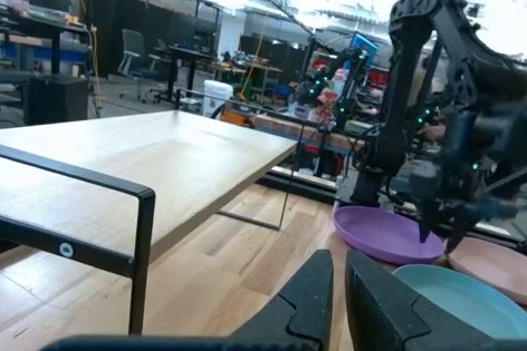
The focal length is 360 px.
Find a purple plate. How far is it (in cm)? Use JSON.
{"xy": [375, 230], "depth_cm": 68.8}
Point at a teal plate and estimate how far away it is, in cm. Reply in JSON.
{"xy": [465, 296], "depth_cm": 53.4}
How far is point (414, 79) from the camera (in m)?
0.706
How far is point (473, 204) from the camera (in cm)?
48.5
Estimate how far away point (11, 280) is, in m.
0.352
